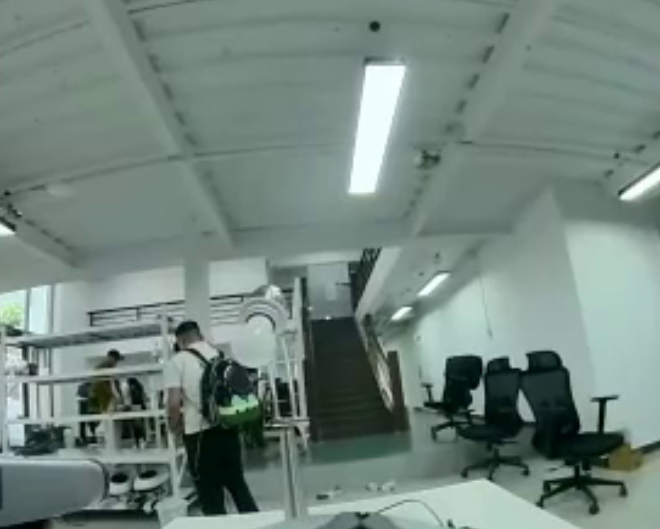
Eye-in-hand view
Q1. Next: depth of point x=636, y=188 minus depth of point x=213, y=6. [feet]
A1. approx. 3.2 feet

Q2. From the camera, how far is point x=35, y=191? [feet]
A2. approx. 8.3 feet

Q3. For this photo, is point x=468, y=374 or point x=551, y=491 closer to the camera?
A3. point x=551, y=491

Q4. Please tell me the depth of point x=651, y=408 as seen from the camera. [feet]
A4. approx. 8.5 feet

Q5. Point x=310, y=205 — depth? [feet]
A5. approx. 12.1 feet

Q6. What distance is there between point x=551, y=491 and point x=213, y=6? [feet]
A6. approx. 11.8 feet

